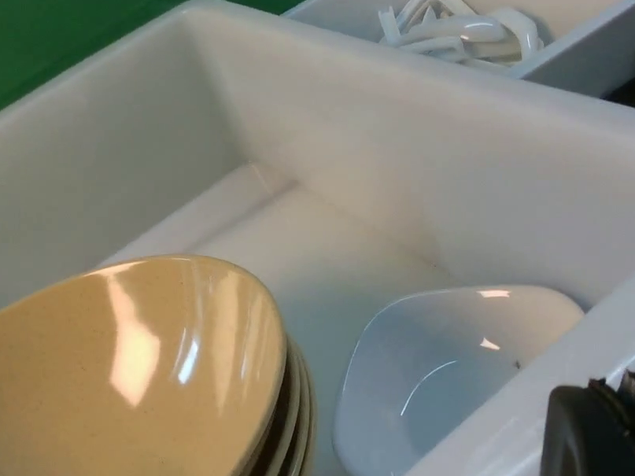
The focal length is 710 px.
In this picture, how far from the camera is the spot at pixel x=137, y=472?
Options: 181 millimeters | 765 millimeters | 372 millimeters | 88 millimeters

372 millimeters

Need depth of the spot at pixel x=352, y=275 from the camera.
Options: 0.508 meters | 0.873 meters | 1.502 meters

0.508 meters

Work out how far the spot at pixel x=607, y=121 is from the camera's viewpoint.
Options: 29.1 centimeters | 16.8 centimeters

29.1 centimeters

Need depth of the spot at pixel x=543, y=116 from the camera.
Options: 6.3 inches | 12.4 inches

12.4 inches

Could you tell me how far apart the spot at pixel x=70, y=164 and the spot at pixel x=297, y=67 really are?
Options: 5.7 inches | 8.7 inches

8.7 inches

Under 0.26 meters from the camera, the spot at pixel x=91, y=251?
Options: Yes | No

No

